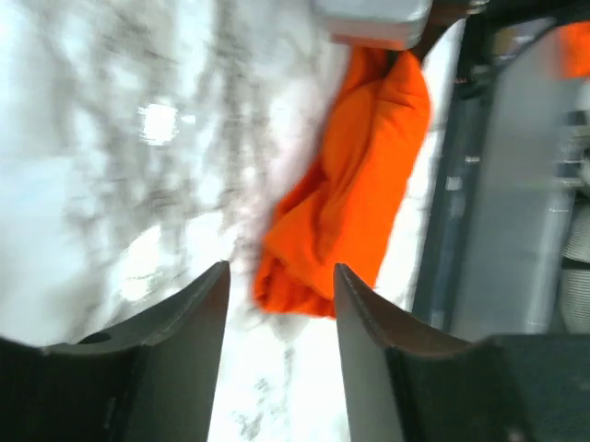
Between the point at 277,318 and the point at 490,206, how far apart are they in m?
0.41

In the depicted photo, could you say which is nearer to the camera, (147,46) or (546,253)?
(147,46)

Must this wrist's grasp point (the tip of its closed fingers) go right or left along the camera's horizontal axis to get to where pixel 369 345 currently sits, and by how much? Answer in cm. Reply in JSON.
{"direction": "right", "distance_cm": 2.1}

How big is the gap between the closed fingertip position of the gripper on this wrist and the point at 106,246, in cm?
9.7

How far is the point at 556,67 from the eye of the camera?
0.65 metres

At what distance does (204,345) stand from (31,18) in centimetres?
15.6

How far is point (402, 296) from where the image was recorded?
0.39 metres

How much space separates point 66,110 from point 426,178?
335mm

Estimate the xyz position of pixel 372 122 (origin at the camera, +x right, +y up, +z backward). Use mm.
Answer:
(52, 71, -248)

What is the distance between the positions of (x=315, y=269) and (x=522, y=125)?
531 mm

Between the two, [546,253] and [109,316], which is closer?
[109,316]

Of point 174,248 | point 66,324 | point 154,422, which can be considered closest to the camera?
point 154,422

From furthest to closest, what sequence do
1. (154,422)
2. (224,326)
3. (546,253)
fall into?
(546,253)
(224,326)
(154,422)

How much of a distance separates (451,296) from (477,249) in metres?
0.09

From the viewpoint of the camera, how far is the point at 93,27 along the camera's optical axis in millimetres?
165

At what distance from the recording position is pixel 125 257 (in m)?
0.19

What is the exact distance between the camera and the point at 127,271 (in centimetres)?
19.1

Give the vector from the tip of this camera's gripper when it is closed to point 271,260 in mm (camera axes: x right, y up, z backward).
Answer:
(-11, -5, -93)

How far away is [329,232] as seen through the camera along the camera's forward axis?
22.6cm

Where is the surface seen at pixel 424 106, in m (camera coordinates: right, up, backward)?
(0.087, 0.082, -0.247)

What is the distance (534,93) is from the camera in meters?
0.59

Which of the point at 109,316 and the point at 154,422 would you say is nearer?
the point at 154,422

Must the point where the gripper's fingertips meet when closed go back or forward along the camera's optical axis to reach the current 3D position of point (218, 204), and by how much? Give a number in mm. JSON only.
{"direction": "forward", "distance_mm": 74}

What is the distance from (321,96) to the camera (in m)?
0.27

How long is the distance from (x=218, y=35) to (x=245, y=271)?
14.6 centimetres

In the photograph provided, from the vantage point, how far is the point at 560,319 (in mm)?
831

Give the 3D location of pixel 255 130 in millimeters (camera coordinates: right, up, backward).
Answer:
(-27, 62, -234)
